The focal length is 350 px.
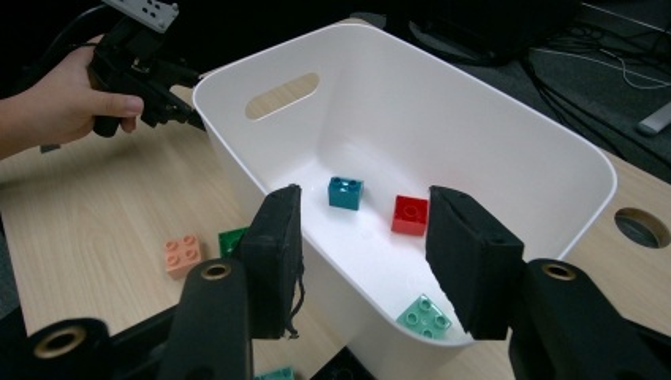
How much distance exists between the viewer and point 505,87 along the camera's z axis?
60.95 inches

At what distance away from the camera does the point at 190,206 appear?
0.372 metres

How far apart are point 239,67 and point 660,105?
1919 mm

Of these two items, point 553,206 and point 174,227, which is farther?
point 174,227

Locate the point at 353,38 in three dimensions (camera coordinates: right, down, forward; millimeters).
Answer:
(18, -143, 326)

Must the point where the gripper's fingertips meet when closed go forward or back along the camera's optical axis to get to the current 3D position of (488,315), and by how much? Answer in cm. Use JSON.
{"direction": "back", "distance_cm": 3.9}

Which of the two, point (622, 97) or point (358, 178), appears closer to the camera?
point (358, 178)

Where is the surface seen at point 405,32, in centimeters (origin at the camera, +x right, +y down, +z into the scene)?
(34.4, -76.1, 166.0)

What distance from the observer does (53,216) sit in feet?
1.198

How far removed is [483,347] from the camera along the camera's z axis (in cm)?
27.9

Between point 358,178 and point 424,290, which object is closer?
point 424,290

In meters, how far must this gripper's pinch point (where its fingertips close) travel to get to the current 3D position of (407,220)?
0.220

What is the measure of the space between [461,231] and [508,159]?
0.731ft

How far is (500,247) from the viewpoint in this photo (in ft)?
0.227

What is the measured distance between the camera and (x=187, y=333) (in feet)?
0.170

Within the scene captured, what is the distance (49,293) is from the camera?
0.311m

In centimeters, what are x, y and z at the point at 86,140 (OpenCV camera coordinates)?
(-32.1, -6.4, 44.1)

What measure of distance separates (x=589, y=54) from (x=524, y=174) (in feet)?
6.414

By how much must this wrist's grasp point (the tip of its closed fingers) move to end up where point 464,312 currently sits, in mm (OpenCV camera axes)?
(21, 21, -35)

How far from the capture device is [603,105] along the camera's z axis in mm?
1475

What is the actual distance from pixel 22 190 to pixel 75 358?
1.517 ft

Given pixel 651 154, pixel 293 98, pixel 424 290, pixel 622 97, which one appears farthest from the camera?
pixel 622 97

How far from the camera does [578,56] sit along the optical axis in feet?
5.635

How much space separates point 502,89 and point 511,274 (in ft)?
5.592

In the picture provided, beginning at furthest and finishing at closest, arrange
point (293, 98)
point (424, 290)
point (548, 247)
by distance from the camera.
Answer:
point (293, 98)
point (424, 290)
point (548, 247)

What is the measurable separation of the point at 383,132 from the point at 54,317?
13.90 inches

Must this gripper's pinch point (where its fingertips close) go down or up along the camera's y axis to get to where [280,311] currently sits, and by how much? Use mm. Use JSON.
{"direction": "down", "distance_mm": 20}
